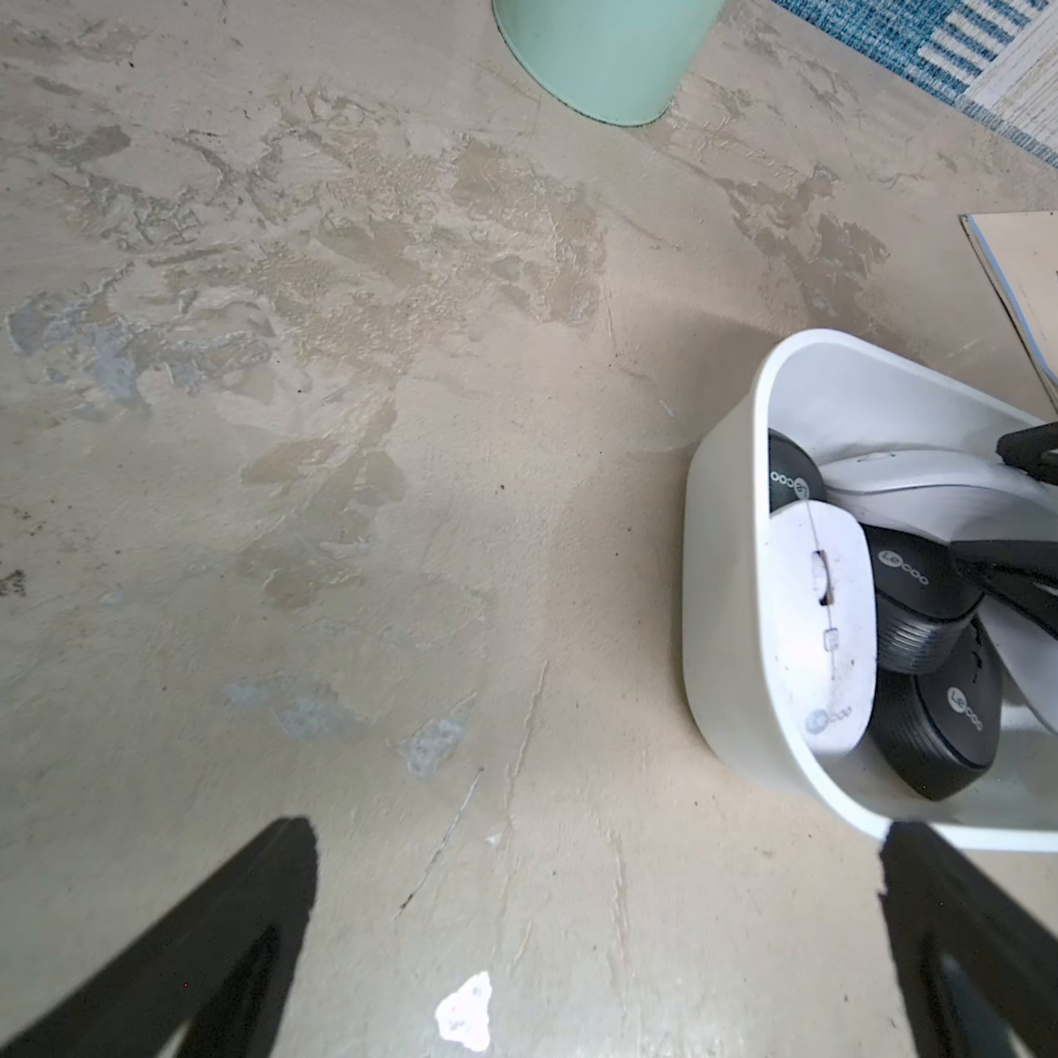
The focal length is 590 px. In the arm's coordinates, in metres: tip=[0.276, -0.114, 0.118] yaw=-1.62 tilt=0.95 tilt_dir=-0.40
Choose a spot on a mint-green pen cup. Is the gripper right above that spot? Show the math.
Mint-green pen cup: pixel (606, 53)
Going straight down, the gripper lands at: (461, 817)
Gap right in the picture ≈ 0.030 m
Gap up in the picture ≈ 0.300 m
Picture right, in the arm's axes = (cos(yaw), sin(yaw)) = (cos(-1.62), sin(-1.62)) = (-0.049, -0.999)
Picture up, in the arm's axes = (-sin(yaw), cos(yaw)) = (0.999, -0.049)
Move = gap right × picture right + gap up × picture up = 0.030 × (-0.049, -0.999) + 0.300 × (0.999, -0.049) = (0.298, -0.045) m
Target = tip + move = (0.276, -0.114) + (0.298, -0.045) = (0.574, -0.159) m
Length of the move = √(0.298² + (-0.045)²) = 0.301 m
Lined up (within 0.02 m)? 0.301 ≥ 0.02, so no
